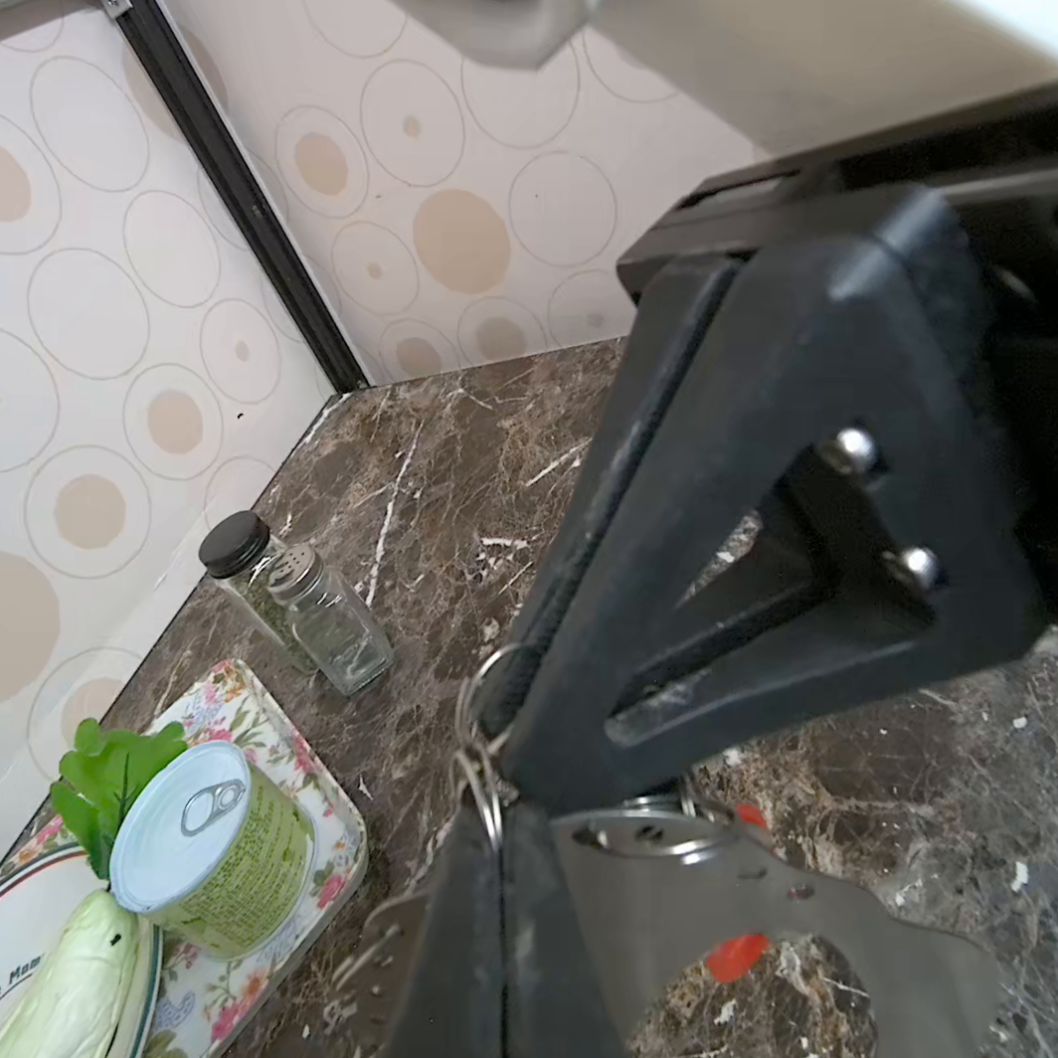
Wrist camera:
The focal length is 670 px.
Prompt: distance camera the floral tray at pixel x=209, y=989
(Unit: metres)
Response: 0.320 m

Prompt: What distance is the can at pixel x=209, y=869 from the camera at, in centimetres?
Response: 29.6 cm

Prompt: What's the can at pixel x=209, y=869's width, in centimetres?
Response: 9.3 cm

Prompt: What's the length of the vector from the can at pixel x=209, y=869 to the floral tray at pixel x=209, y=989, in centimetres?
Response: 7.2 cm

